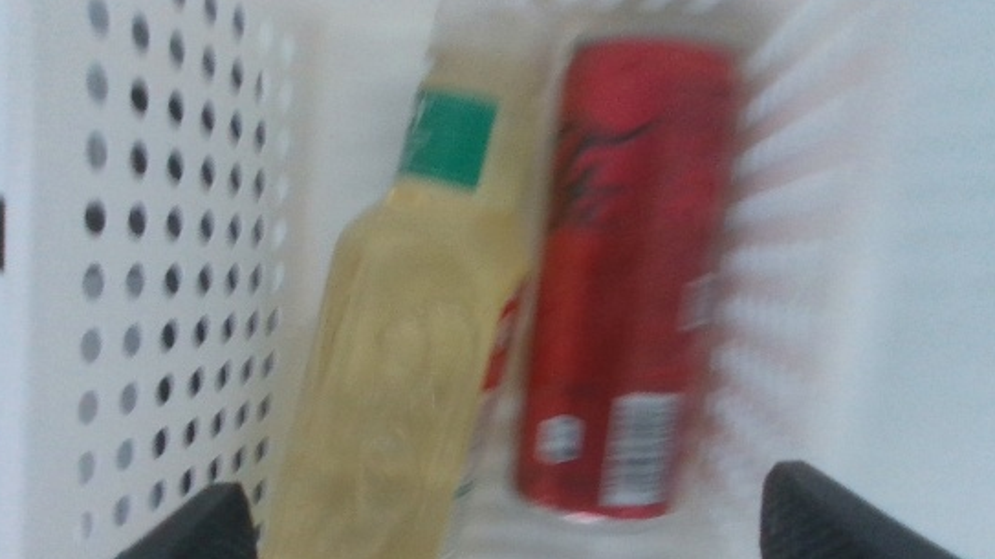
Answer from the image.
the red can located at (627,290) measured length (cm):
14.4
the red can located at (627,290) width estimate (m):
0.049
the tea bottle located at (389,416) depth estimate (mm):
234
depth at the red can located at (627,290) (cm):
24.4
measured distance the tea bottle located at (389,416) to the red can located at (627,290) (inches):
3.1
